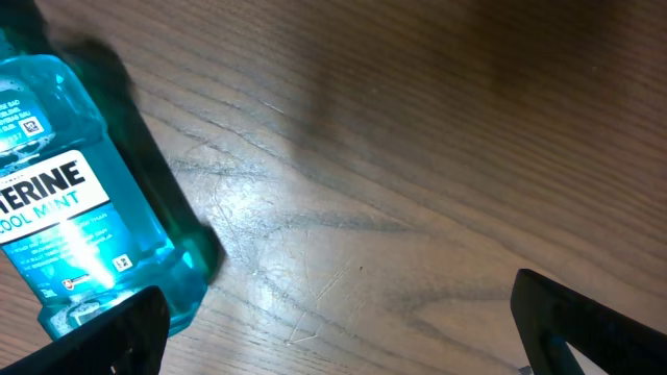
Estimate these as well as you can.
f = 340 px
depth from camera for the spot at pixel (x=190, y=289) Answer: About 162 millimetres.
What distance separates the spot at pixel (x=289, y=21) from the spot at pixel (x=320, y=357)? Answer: About 181 millimetres.
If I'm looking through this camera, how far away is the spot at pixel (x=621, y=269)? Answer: About 177 millimetres.
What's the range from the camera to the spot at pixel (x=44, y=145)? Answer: About 132 millimetres.
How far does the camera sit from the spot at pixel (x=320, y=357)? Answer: About 199 millimetres.
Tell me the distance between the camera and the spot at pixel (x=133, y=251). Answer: About 149 millimetres.
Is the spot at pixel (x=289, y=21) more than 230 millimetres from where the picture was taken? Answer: No.
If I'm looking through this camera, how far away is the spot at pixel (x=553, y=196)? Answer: About 167 millimetres.
